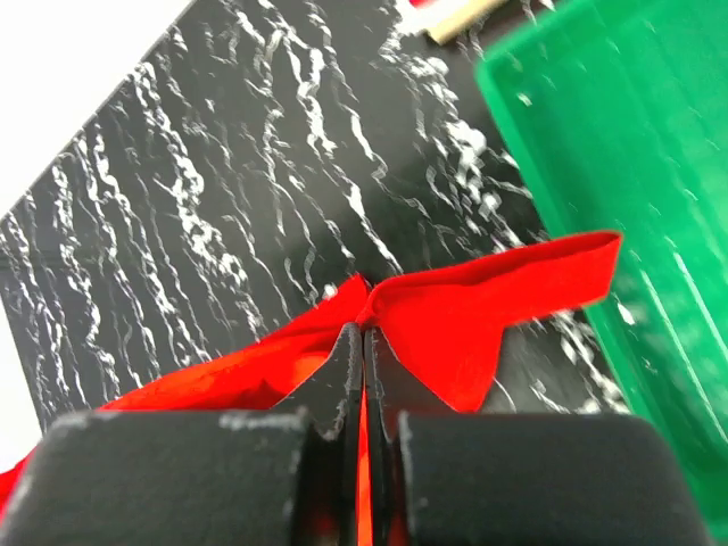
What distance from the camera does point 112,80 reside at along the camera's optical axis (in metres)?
0.616

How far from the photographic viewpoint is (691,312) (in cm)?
33.5

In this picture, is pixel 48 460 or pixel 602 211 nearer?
pixel 48 460

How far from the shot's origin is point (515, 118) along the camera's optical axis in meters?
0.375

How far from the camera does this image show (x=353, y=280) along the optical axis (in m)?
0.465

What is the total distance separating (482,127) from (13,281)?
839mm

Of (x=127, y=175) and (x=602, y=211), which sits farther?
(x=127, y=175)

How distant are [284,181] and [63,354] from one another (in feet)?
1.695

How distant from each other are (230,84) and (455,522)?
587mm

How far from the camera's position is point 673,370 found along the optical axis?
13.42 inches

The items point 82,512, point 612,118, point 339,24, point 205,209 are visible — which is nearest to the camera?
point 82,512

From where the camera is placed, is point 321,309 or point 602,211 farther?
point 321,309

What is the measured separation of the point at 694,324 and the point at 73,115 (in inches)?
31.32

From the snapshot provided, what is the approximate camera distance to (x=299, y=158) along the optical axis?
49.1cm

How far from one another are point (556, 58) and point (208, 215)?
41.8cm

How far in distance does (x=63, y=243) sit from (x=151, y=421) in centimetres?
82.5

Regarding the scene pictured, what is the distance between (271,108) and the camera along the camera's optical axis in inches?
19.93

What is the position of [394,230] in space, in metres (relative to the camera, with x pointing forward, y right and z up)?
(0.444, 0.025, 0.047)

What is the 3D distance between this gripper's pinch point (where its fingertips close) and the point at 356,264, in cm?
31.8

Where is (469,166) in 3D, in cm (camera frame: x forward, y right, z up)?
(40.7, 9.2, 10.2)

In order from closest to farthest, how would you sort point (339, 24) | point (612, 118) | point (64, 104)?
point (612, 118) < point (339, 24) < point (64, 104)

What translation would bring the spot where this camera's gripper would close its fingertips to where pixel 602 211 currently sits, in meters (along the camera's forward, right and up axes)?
(0.209, 0.191, 0.074)

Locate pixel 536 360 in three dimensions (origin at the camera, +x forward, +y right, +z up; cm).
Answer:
(38.8, 14.6, -7.2)

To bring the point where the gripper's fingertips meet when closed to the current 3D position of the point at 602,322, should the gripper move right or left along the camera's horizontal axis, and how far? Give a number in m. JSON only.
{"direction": "right", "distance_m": 0.163}

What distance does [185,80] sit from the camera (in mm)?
566

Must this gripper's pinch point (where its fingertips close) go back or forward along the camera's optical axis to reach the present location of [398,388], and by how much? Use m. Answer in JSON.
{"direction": "back", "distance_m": 0.058}

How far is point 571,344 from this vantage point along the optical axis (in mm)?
374
